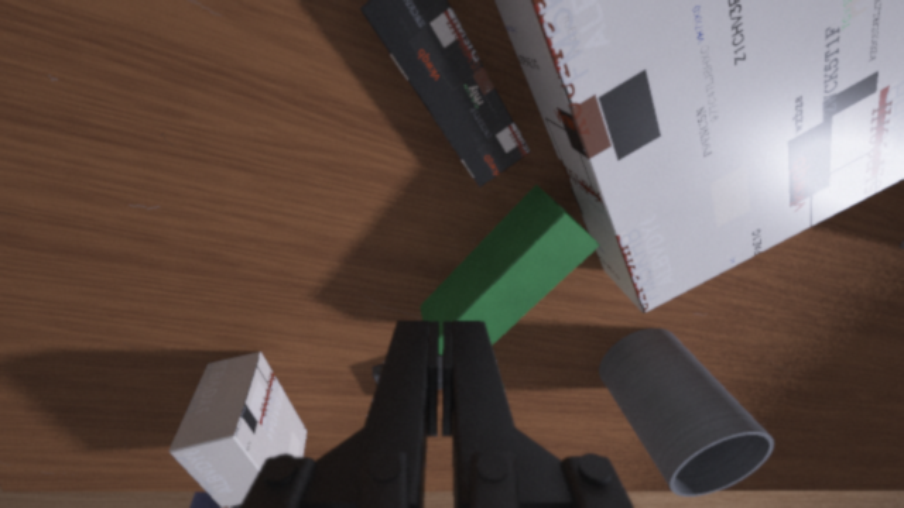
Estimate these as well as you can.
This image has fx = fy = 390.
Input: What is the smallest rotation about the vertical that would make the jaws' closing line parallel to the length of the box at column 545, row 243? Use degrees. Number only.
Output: 50
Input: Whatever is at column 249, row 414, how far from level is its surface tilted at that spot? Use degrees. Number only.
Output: 89
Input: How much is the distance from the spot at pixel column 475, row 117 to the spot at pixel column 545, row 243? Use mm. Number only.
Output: 70
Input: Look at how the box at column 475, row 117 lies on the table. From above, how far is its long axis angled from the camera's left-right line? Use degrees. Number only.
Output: 57
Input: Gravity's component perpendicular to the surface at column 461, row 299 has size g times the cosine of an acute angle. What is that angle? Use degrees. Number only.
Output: 90
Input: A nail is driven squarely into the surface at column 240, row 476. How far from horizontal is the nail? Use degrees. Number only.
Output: 90
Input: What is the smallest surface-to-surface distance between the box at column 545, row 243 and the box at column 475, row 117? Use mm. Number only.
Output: 26
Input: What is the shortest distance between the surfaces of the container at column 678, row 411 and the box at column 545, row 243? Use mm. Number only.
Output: 121
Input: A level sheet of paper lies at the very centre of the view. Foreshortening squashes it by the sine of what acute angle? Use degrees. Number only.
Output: 57
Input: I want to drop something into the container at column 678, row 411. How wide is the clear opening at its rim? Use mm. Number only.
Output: 63
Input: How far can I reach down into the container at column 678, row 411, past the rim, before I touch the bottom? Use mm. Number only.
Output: 87
